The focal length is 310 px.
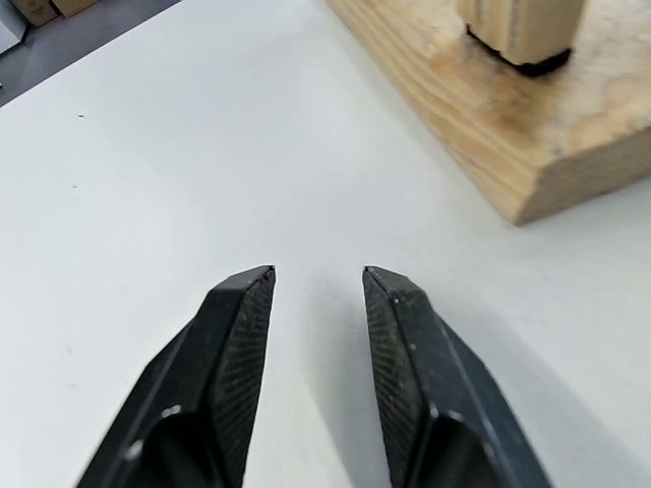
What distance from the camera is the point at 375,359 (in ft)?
0.28

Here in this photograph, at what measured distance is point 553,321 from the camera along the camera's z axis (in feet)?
0.31

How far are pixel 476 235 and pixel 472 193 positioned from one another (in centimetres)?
1.9

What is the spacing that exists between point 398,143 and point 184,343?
0.399 ft

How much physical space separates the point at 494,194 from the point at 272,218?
8.8 centimetres

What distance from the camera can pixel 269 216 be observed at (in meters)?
0.14

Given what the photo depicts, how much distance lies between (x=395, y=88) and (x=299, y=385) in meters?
0.15

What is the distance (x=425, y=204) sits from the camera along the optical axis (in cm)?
12.1

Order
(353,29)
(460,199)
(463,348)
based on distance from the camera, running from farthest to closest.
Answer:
(353,29) > (460,199) > (463,348)

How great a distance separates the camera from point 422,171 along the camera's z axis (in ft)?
0.42

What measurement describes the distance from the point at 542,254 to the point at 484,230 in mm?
19

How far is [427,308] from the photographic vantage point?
0.223ft

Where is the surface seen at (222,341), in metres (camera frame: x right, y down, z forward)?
(-0.020, 0.016, 0.061)

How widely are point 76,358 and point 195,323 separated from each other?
0.333 ft

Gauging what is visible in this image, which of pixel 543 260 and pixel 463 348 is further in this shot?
pixel 543 260

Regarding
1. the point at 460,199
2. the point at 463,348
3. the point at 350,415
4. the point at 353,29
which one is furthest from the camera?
the point at 353,29

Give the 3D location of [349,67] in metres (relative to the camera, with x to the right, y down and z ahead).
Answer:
(0.014, -0.109, 0.175)

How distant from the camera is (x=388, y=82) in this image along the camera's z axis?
16.1 cm

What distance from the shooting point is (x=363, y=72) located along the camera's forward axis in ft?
0.56

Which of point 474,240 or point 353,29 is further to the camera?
point 353,29

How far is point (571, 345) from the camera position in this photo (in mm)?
90

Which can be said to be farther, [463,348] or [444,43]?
[444,43]

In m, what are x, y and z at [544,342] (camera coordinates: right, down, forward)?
(0.065, 0.024, 0.092)
